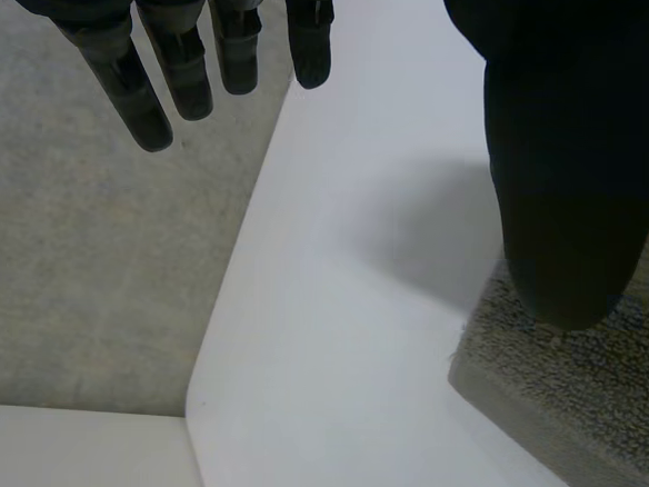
Answer this for the image: the spot at x=456, y=155 closer to the camera than the spot at x=212, y=371? True or false?
=> true
How much further from the lens than the spot at x=337, y=407 is the spot at x=359, y=83? Roughly is fine.
=> 3 inches
The spot at x=468, y=289 — depth? Roughly is fine.
=> 9 inches
How far away does the spot at x=423, y=369 sit from the point where this was shot? Roughly is fine.
=> 10 inches
